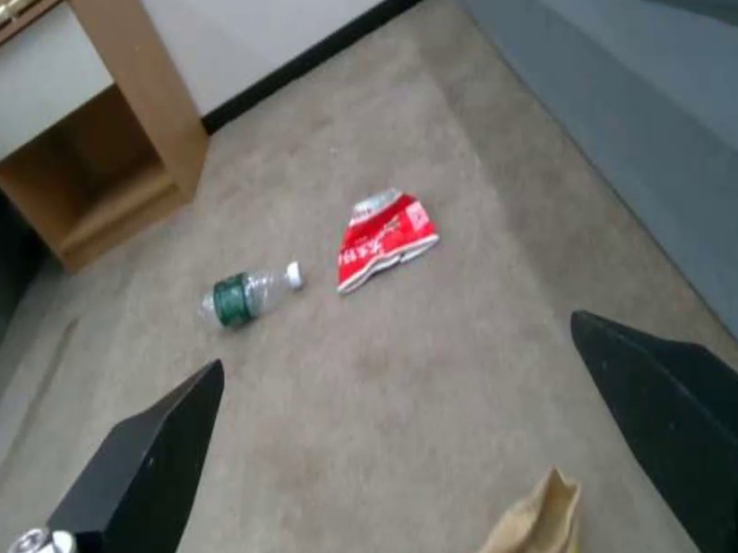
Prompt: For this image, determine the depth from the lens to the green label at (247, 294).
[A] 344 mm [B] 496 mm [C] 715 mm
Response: [C]

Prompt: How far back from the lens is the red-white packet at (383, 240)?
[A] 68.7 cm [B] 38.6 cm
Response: [A]

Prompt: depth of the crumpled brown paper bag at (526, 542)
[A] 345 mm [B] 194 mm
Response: [A]

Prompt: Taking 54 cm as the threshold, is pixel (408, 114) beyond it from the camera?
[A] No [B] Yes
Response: [B]

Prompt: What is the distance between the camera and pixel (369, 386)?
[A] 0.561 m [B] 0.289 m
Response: [A]

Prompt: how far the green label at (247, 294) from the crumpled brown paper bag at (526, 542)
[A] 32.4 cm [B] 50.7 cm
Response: [B]

